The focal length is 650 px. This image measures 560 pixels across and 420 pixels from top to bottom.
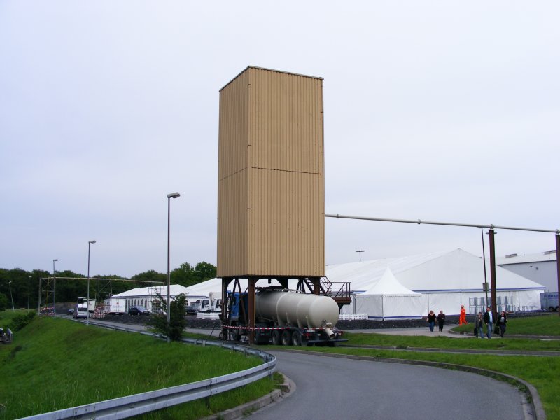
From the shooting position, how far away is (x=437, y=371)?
19703mm

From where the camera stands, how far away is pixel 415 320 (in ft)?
174

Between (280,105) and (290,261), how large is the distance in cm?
925

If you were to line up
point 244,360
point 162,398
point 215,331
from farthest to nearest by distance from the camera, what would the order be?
point 215,331, point 244,360, point 162,398

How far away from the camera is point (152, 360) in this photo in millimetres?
28516

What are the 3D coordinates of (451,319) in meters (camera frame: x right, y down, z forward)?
(15.03, 9.62, 57.22)

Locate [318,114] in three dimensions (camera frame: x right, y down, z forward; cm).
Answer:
(238, -585, 3988)

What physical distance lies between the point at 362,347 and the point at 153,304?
1075 centimetres

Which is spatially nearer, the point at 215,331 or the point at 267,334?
the point at 267,334

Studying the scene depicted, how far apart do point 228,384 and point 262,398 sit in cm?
99

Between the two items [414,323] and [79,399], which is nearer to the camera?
[79,399]

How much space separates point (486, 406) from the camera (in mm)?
12797

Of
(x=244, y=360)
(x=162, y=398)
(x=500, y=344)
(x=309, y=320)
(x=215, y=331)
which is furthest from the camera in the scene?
(x=215, y=331)

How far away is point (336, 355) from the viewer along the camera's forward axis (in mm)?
26875

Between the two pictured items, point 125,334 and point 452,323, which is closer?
point 125,334

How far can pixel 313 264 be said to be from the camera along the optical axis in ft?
129

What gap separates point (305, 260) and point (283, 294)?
8.37 feet

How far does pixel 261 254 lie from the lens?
37281mm

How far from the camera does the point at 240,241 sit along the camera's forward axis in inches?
1486

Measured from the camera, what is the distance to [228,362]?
18828 millimetres

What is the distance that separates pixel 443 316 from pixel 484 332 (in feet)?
15.9

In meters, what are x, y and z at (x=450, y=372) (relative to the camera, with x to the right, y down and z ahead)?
(5.06, 4.81, 19.34)

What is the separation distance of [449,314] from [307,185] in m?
30.0
